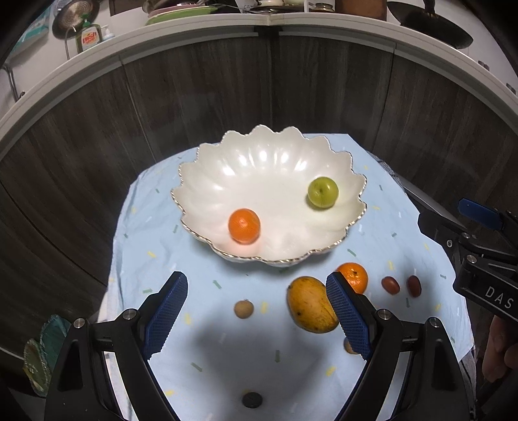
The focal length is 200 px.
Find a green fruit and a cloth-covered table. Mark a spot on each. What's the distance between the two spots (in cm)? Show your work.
Green fruit: pixel (323, 193), depth ≈ 27.3 cm
Cloth-covered table: pixel (405, 246), depth ≈ 25.1 cm
Difference across the image ≈ 16.3 cm
Depth difference = 27.3 - 25.1 = 2.2 cm
Distance = sqrt(difference across the image^2 + depth difference^2) = sqrt(16.3^2 + 2.2^2) = 16.4 cm
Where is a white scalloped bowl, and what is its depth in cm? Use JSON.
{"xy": [227, 168], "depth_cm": 35.5}
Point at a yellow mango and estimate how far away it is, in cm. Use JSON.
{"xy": [309, 306], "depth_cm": 19.1}
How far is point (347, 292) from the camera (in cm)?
8.7
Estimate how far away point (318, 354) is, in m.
0.180
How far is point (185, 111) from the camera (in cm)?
44.0
